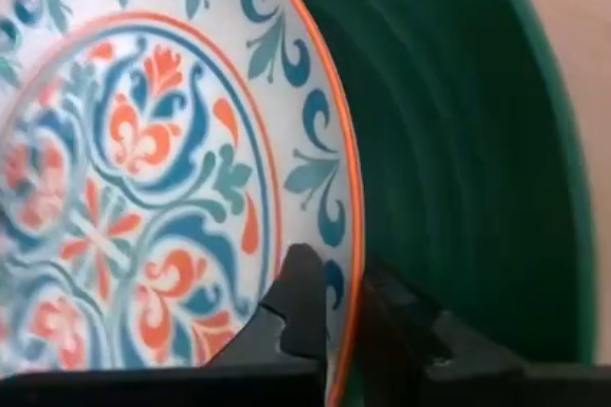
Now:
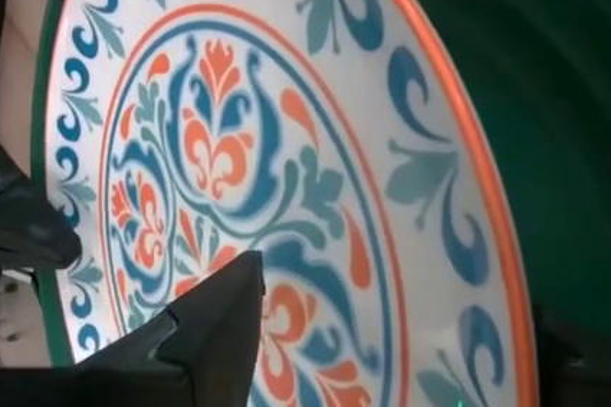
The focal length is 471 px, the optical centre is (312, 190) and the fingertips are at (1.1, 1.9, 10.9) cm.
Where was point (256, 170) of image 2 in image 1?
[177, 155]
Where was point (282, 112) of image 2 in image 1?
[212, 115]
